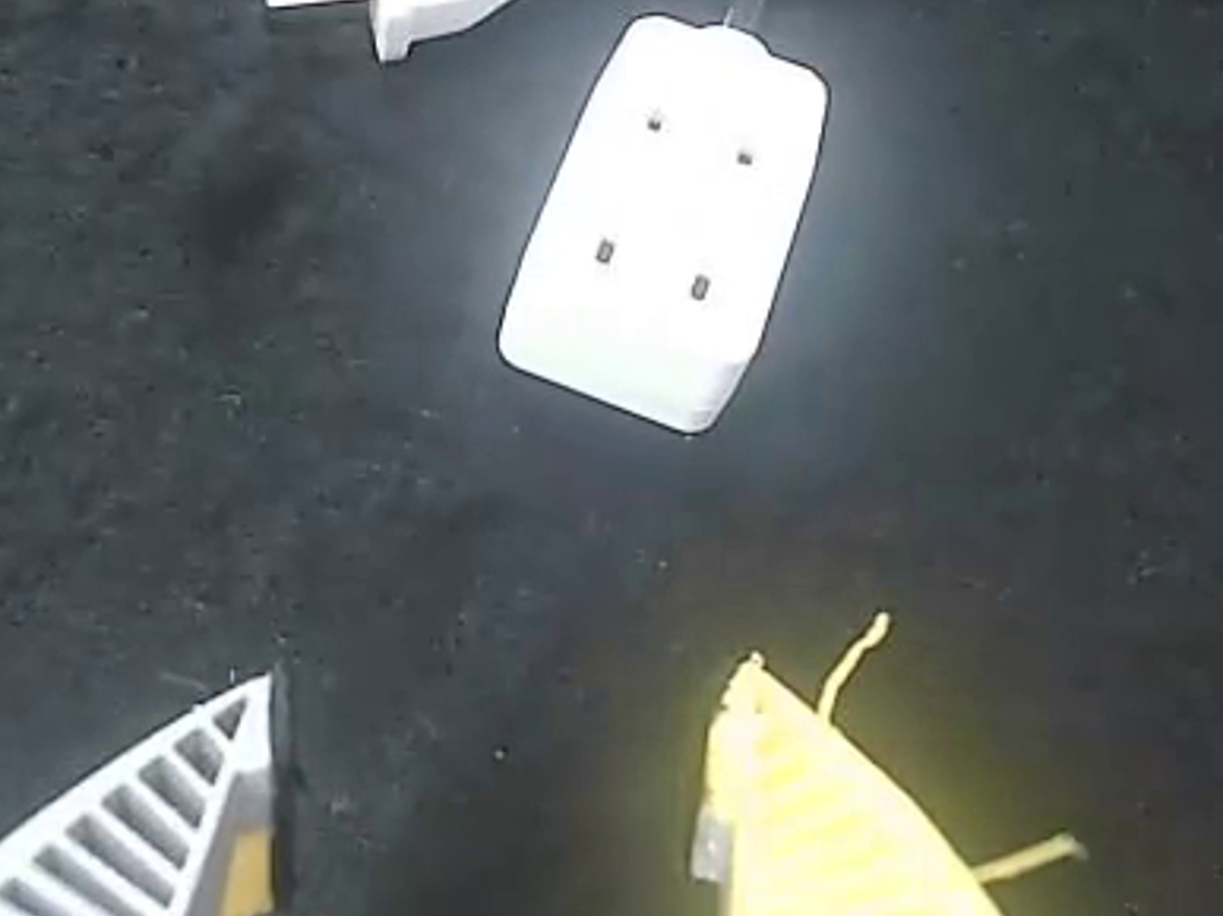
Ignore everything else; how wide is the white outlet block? Approx. 2.9 cm.
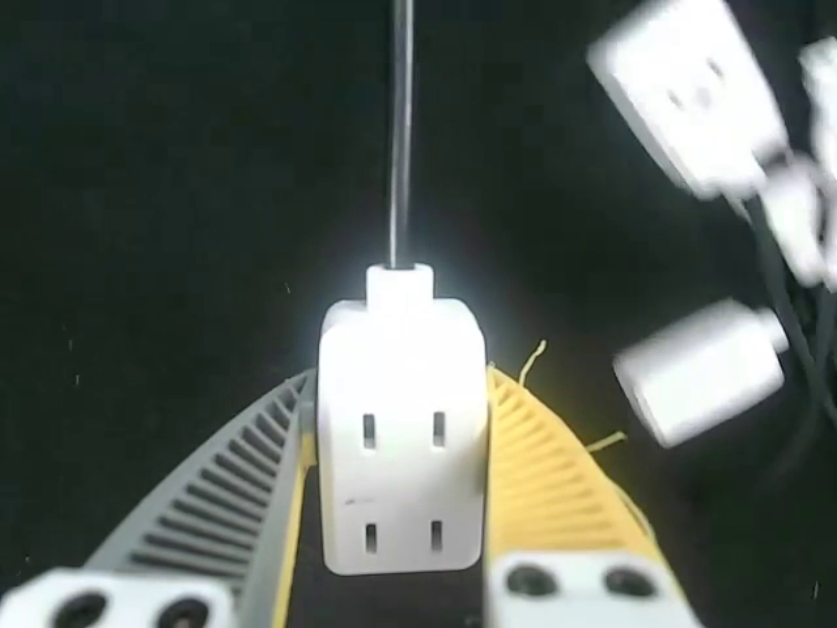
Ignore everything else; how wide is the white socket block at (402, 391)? Approx. 3.2 cm.
